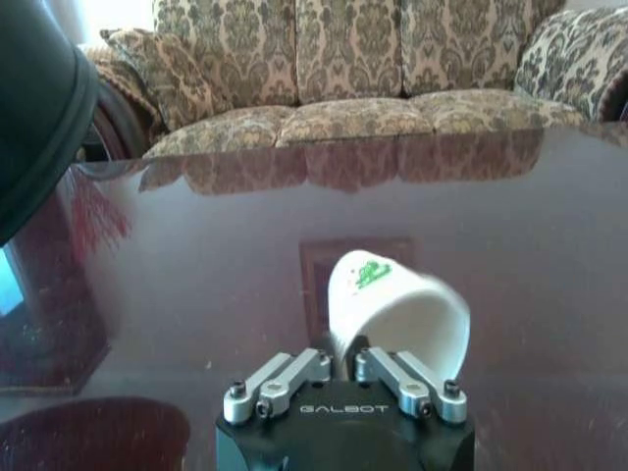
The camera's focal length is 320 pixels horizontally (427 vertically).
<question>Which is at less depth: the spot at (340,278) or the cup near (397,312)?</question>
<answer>cup near (397,312)</answer>
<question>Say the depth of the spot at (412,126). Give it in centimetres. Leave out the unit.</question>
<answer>108.9</answer>
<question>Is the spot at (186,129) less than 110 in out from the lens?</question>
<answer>yes</answer>
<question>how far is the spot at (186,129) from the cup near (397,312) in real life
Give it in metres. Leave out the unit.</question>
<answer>1.249</answer>
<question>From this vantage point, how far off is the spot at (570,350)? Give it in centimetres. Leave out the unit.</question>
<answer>26.4</answer>
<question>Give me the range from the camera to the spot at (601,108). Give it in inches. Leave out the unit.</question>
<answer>40.2</answer>
